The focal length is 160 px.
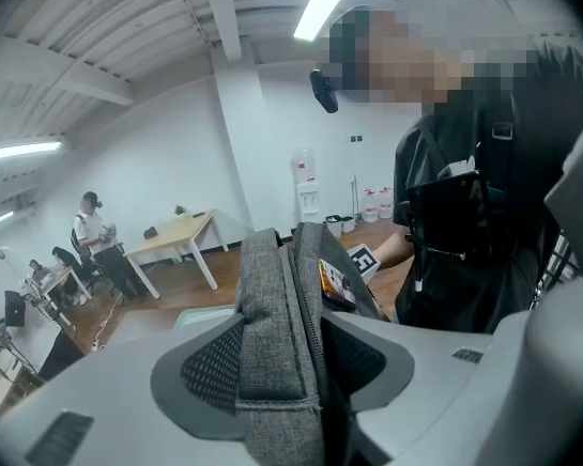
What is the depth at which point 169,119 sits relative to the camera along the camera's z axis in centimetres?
160.5

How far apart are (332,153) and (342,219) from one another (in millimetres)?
1074

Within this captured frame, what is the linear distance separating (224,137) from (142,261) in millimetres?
2684

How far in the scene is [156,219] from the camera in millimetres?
2130

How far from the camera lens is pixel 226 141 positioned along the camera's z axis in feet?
6.377

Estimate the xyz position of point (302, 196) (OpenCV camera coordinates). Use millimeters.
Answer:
(153, -525, 2257)

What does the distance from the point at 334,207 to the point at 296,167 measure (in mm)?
984

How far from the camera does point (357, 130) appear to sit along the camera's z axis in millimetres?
2251

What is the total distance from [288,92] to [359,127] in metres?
1.243

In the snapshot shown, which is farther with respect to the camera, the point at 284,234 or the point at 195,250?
the point at 284,234

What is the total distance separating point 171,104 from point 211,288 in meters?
2.572

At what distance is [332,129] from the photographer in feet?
7.148

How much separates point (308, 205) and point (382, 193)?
147.9cm

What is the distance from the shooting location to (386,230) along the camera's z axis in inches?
96.73

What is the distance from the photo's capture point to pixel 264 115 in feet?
5.761

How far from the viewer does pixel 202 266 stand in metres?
1.599

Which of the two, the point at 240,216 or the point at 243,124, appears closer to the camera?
the point at 243,124

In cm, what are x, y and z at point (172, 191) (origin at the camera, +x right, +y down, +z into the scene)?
(-177.1, -61.5, 203.5)

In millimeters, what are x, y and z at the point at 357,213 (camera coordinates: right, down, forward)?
(1214, -359, 2843)

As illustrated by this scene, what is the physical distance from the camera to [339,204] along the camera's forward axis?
8.881 ft
